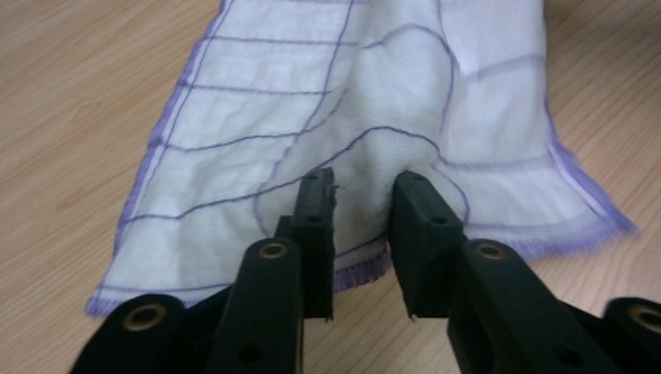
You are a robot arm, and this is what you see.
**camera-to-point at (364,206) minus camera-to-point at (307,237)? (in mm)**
35

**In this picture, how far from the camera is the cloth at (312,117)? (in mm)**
189

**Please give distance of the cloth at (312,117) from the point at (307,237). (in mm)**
125

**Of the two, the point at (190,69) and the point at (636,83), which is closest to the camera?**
point at (636,83)

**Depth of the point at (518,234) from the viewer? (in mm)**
143

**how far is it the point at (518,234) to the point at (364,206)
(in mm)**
77

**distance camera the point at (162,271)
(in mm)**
156

